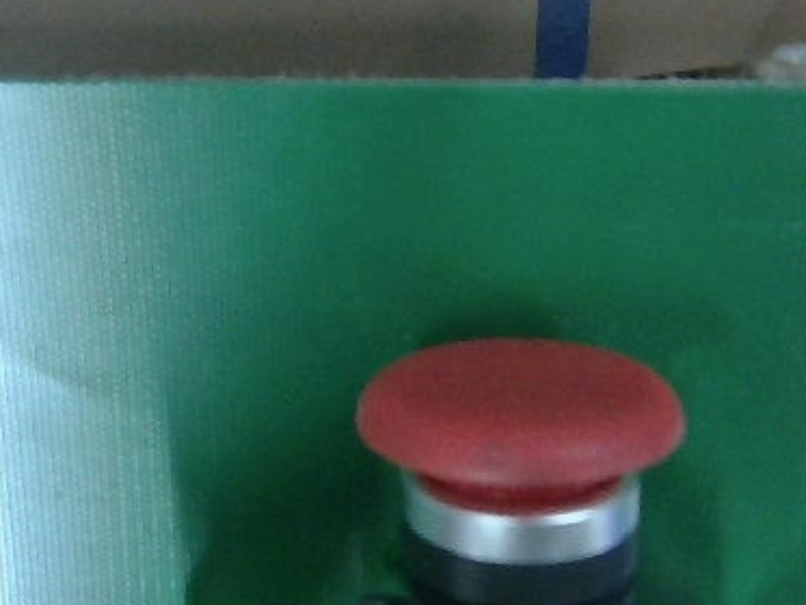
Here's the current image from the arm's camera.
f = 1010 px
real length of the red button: 4.2 centimetres
